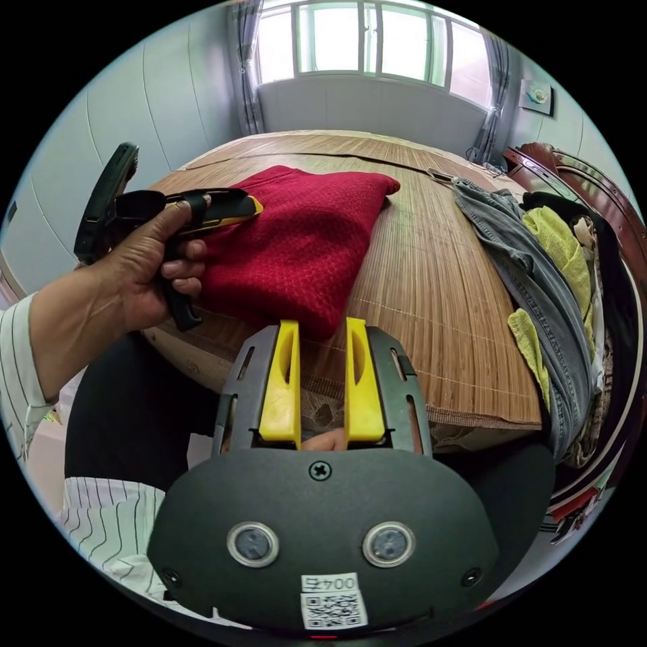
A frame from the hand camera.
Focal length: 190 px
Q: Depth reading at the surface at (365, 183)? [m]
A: 0.235
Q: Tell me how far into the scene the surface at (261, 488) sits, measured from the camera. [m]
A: 0.040
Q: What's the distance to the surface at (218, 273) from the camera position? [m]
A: 0.183
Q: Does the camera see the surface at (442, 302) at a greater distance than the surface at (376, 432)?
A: Yes.
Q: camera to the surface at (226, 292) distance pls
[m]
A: 0.173
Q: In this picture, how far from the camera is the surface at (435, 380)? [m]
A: 0.184
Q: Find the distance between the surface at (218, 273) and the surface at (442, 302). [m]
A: 0.288
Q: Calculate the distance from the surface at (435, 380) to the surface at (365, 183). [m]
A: 0.290
